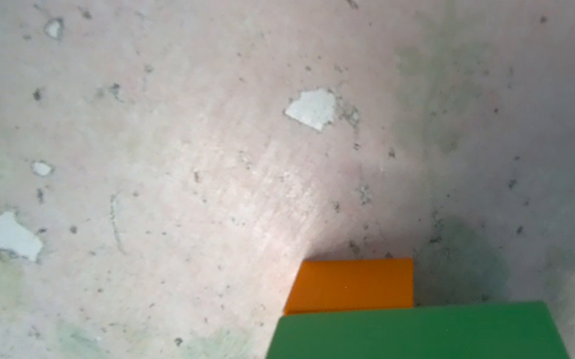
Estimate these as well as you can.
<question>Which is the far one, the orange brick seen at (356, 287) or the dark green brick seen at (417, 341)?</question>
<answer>the orange brick</answer>
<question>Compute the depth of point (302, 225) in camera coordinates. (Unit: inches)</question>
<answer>about 4.6 inches</answer>
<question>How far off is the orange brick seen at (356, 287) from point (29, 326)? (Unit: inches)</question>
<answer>about 4.2 inches</answer>
